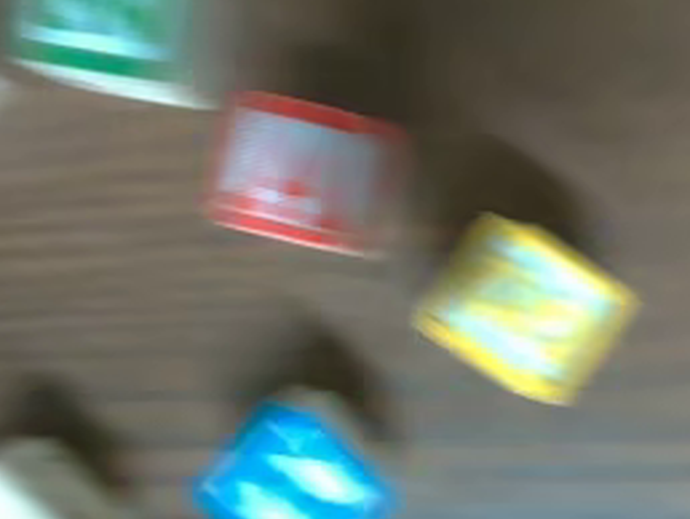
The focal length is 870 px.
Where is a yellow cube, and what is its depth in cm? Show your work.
Location: (522, 308)
Endpoints: (484, 371), (566, 248)
Span in the image = √((566 - 484)² + (371 - 248)²) = 148 px
Real span ≈ 3.2 cm
Distance = focal length · real span / span in the image = 870 · 3.2 / 148 = 18.8 cm
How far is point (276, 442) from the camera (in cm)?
19.1
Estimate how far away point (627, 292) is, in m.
0.217
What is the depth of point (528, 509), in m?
0.222
